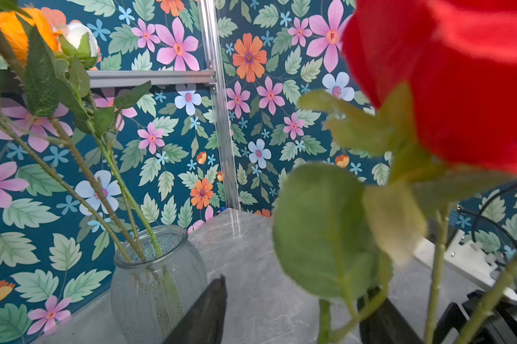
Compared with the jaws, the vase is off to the left.
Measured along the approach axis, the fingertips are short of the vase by 0.113 m.
